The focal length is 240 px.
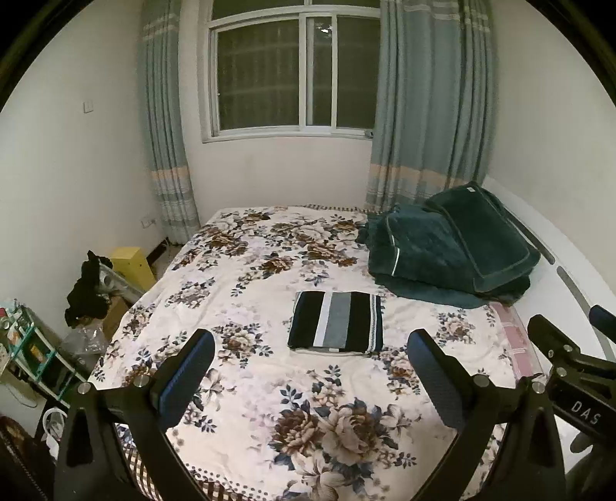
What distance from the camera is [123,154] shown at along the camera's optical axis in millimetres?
1300

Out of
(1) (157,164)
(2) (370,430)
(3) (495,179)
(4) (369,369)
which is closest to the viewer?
(2) (370,430)

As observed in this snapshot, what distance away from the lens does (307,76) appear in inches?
52.10

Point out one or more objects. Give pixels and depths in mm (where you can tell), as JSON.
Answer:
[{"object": "floral bed cover", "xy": [270, 270], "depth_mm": 1055}, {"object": "yellow box", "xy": [129, 264], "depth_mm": 1342}, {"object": "folded dark green blanket", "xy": [447, 251], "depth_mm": 899}, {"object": "small shelf", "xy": [27, 355]}]

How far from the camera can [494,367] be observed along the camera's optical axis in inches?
24.15

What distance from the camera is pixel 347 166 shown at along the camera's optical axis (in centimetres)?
155.3

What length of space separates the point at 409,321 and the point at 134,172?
7.217 feet

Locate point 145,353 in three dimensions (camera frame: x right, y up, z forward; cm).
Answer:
(-59.9, -33.9, 66.5)

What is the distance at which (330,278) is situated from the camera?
3.335 feet

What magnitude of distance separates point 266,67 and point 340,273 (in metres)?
1.623

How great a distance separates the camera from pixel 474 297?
84.0 centimetres

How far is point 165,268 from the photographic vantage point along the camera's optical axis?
182.7cm

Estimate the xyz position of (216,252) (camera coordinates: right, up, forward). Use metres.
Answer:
(-0.480, 0.044, 1.161)

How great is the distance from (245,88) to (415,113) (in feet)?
4.207

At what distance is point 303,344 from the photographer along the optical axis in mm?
678

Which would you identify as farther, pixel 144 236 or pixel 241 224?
pixel 144 236

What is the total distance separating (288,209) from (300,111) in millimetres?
769

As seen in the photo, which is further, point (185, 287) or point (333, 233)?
point (333, 233)
